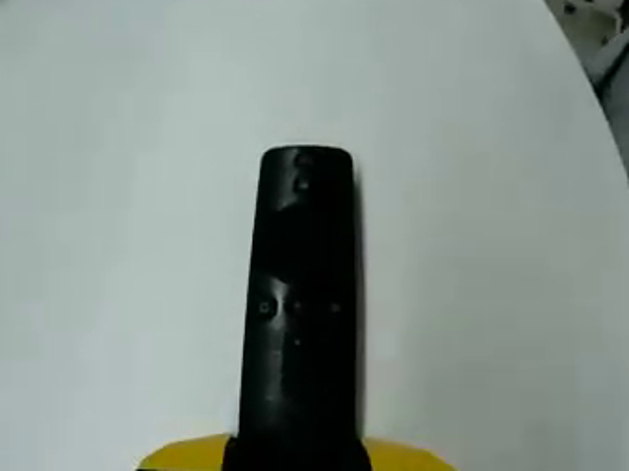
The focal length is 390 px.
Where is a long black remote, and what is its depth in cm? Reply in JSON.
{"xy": [292, 453], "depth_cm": 10.3}
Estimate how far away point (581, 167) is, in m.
0.169
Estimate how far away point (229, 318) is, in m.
0.143
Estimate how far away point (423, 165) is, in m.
0.169
